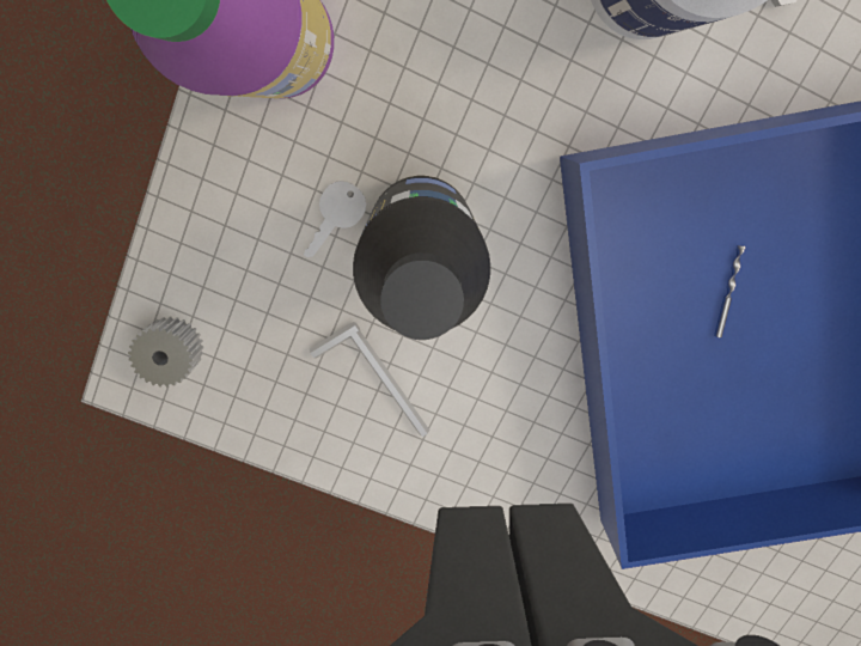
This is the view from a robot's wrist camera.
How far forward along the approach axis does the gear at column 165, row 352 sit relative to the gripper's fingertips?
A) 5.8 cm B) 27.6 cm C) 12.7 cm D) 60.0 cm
B
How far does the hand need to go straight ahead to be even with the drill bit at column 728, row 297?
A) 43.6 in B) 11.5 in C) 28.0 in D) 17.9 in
B
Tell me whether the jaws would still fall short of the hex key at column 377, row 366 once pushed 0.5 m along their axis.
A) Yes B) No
B
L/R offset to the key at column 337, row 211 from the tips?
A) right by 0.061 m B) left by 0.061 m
B
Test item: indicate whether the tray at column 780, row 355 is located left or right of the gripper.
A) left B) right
B
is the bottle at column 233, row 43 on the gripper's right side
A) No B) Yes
A
